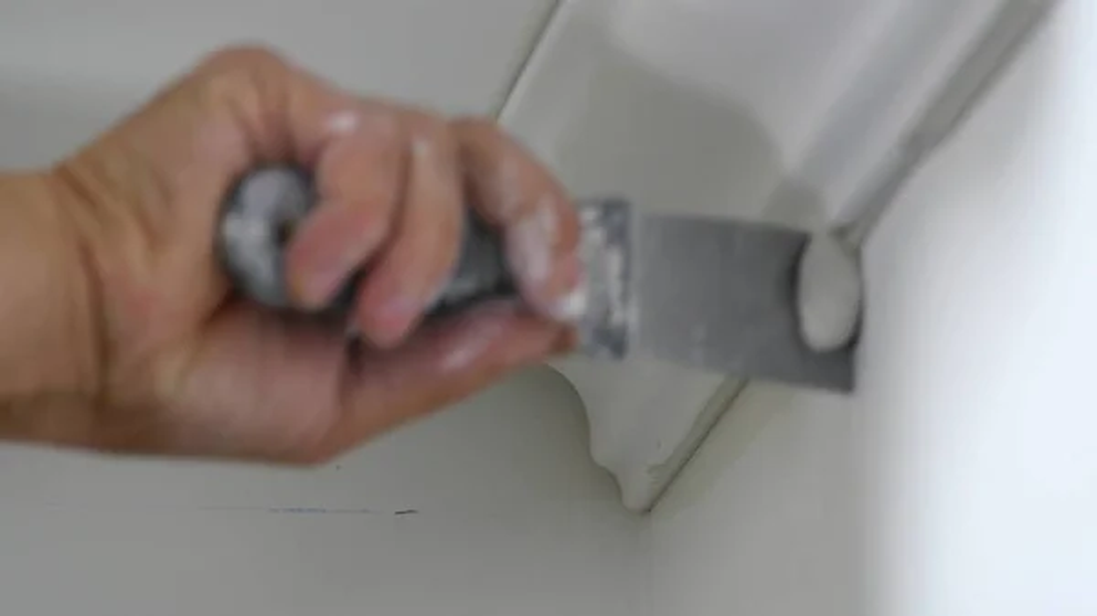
Measured in 3D, the distance from the putty knife at x=624, y=265 to the point at x=125, y=159 is 14.7 centimeters.
Measured in 3D, the distance from the point at x=812, y=344 to the point at x=77, y=399 is 21.8 centimeters.
From the look of it, the putty knife at x=624, y=265 is 62.4 centimeters from the camera.
Between the point at x=77, y=399 and the point at x=408, y=441, the one that lies farther from the camera is the point at x=408, y=441.
The point at x=812, y=344 is at a depth of 64.3 centimeters.
In this image, the depth of the point at x=125, y=159 is roughly 58.6 centimeters.
